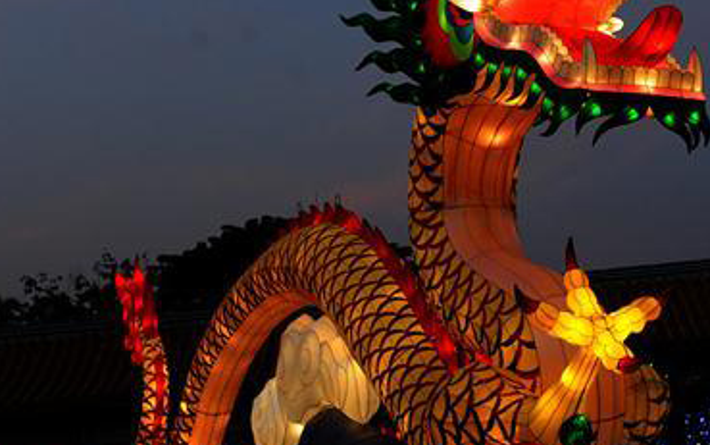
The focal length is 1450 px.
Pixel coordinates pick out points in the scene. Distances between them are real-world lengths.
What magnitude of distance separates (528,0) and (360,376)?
312 centimetres

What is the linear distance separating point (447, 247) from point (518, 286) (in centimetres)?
57

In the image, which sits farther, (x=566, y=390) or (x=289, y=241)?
(x=289, y=241)

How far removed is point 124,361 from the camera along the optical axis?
22027 millimetres

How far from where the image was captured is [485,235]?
730cm

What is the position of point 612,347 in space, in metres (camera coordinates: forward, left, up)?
(6.40, -1.15, -0.56)

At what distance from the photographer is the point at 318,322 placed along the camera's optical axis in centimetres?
939

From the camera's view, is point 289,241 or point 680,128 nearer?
point 680,128

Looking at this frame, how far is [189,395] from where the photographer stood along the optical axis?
999 centimetres

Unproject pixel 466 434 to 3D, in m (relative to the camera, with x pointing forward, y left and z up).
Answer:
(6.66, -0.51, -0.98)

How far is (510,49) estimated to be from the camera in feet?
21.8

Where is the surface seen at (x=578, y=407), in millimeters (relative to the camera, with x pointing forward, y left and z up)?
(6389, -992, -825)

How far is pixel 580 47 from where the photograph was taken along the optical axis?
6575 mm

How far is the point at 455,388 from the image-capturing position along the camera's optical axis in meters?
6.82

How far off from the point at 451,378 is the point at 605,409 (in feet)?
2.66

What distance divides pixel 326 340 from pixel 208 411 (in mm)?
1190

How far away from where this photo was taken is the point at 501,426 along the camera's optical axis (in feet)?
21.3

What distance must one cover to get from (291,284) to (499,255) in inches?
78.0

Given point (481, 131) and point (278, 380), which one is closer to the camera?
point (481, 131)

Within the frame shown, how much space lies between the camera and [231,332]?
31.3 ft

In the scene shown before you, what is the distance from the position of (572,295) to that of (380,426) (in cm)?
288
